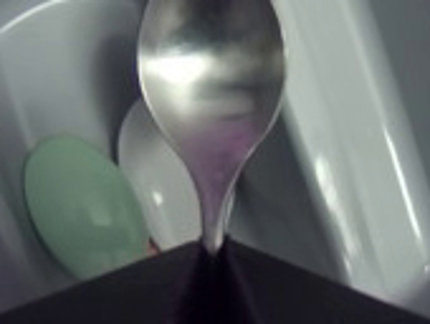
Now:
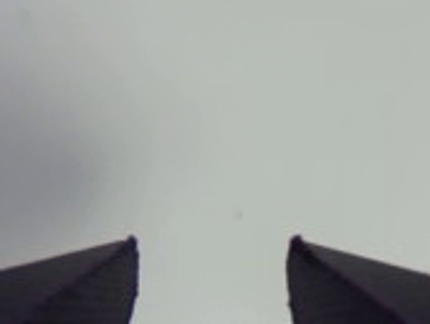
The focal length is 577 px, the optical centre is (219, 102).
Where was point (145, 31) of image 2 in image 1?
out of view
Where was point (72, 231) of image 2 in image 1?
out of view
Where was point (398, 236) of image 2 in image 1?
out of view
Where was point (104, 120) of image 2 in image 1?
out of view
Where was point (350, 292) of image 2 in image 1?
on the gripper
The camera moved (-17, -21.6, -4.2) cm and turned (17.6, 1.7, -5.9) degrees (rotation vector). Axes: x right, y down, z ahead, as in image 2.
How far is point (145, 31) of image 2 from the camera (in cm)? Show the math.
In image 1: out of view, so can't triangulate
Depth by eye ≈ 20.3 cm
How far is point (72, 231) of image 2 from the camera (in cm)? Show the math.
In image 1: out of view, so can't triangulate
Depth by eye ≈ 17.0 cm
